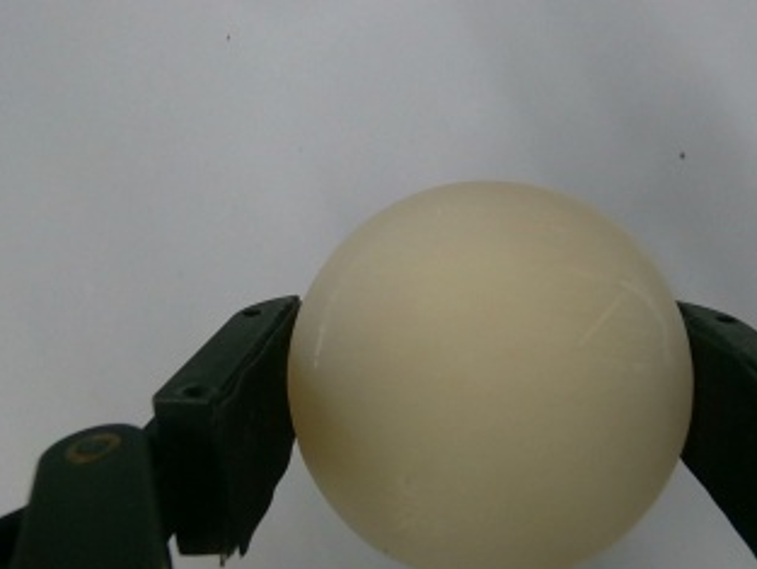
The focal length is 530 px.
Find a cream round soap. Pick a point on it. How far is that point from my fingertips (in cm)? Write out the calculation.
Where the fingertips would meet: pixel (468, 320), depth ~ 11.2 cm
Cream round soap: pixel (489, 359), depth ~ 7.5 cm
Forward = object depth - fingertip depth = 7.5 - 11.2 = -3.7 cm
Right of the fingertips ~ 0.0 cm
Down from the fingertips ~ 0.3 cm
Distance = sqrt(forward**2 + right**2 + down**2) = sqrt((-3.7)**2 + 0.0**2 + 0.3**2) = 3.7 cm
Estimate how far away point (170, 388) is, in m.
0.067
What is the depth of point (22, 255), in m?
0.158
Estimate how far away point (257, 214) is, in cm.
15.5
